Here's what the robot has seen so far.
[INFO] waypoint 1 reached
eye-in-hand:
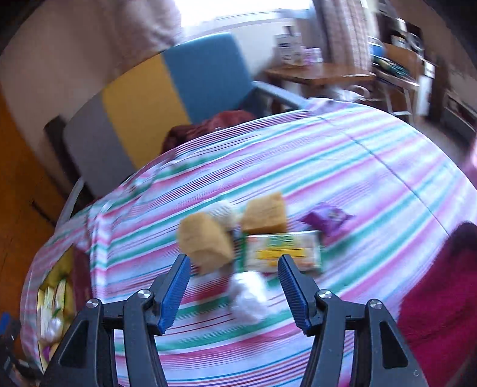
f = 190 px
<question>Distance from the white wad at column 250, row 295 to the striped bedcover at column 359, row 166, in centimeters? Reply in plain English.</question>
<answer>A string stretched from the striped bedcover at column 359, row 166 to the white wad at column 250, row 295 would measure 30.7 centimeters.</answer>
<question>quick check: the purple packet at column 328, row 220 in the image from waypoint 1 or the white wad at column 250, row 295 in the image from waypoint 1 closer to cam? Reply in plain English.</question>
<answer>Between the purple packet at column 328, row 220 in the image from waypoint 1 and the white wad at column 250, row 295 in the image from waypoint 1, the lens is nearest to the white wad.</answer>
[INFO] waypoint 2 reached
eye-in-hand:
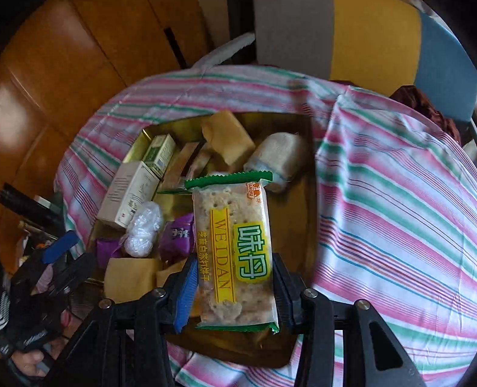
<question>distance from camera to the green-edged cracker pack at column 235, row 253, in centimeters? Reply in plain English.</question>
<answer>In camera coordinates, the green-edged cracker pack at column 235, row 253 has a depth of 10.7 centimeters.</answer>
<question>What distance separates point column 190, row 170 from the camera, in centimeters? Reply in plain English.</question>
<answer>The distance from the camera to point column 190, row 170 is 23.6 centimeters.</answer>
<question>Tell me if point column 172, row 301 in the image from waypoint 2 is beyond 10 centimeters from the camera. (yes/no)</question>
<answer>no</answer>
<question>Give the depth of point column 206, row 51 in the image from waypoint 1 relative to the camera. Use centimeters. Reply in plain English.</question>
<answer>The distance from the camera to point column 206, row 51 in the image from waypoint 1 is 72.0 centimeters.</answer>
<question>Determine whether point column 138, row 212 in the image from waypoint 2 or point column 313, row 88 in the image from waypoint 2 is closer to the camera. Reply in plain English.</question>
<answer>In the depth comparison of point column 138, row 212 in the image from waypoint 2 and point column 313, row 88 in the image from waypoint 2, the closer one is point column 138, row 212 in the image from waypoint 2.</answer>
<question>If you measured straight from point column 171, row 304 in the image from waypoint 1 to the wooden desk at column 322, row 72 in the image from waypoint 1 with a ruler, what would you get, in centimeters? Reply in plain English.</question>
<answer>The vector from point column 171, row 304 in the image from waypoint 1 to the wooden desk at column 322, row 72 in the image from waypoint 1 has a length of 110.1 centimeters.</answer>
